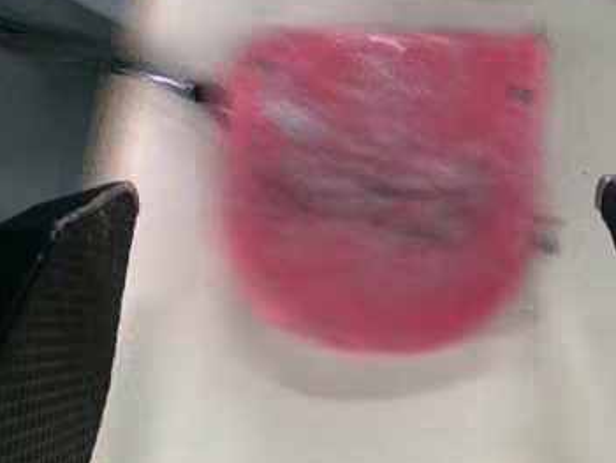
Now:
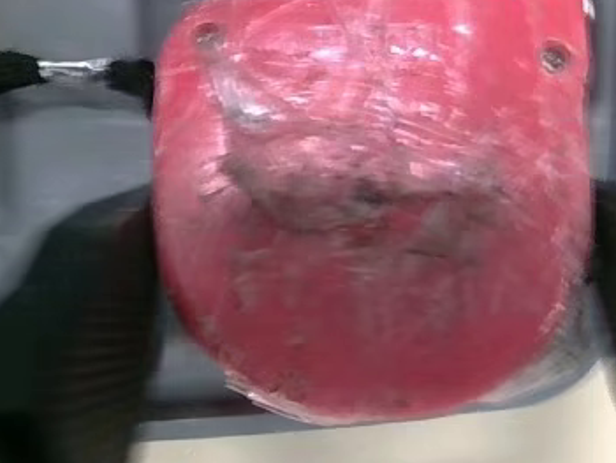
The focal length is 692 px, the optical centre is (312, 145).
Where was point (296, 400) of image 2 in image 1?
moved
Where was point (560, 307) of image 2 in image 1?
moved
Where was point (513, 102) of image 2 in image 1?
moved
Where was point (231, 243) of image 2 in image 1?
moved
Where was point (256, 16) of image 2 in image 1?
moved
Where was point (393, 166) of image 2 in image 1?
moved
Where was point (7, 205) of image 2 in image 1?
out of view
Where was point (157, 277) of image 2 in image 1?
on the gripper
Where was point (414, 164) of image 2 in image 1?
moved
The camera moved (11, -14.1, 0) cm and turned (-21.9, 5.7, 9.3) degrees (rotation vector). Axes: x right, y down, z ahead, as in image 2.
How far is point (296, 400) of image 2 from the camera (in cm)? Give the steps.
In image 1: it moved, so can't triangulate
Depth ≈ 8.5 cm
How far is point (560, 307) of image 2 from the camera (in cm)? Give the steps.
In image 1: it moved, so can't triangulate
Depth ≈ 8.5 cm
